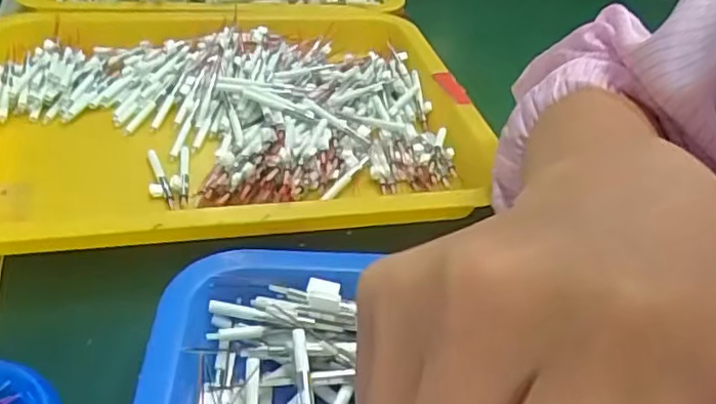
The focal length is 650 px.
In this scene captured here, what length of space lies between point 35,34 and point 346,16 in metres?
0.240

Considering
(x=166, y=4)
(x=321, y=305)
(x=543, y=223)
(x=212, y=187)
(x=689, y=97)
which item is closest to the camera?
(x=543, y=223)

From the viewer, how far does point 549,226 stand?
0.112m

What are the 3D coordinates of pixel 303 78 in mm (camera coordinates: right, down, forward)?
(-38, -86, 451)

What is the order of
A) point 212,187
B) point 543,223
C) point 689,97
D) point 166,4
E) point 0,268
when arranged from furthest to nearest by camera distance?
point 166,4, point 212,187, point 0,268, point 689,97, point 543,223

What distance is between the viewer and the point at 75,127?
1.369 ft

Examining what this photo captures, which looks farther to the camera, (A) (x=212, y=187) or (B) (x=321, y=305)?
(A) (x=212, y=187)

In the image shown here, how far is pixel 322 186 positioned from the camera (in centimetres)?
39.3

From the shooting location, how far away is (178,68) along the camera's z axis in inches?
18.27

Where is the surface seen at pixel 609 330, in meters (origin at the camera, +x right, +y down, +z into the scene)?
(0.034, 0.017, 0.090)

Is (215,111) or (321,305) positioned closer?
(321,305)

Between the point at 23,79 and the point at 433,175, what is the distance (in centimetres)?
28.5

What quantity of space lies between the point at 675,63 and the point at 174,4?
39.6 centimetres

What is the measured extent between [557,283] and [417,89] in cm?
38.6

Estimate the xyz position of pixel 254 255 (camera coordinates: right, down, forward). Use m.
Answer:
(-0.049, 0.025, 0.307)

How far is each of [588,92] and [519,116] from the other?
4.1 centimetres

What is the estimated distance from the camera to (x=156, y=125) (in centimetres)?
43.7

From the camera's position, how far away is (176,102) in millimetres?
445

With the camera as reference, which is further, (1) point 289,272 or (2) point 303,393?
(1) point 289,272

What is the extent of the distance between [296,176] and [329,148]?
35 mm

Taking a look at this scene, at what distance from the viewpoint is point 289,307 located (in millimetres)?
294

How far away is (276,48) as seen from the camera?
1.577 feet

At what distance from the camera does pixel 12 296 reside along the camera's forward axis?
1.047 ft
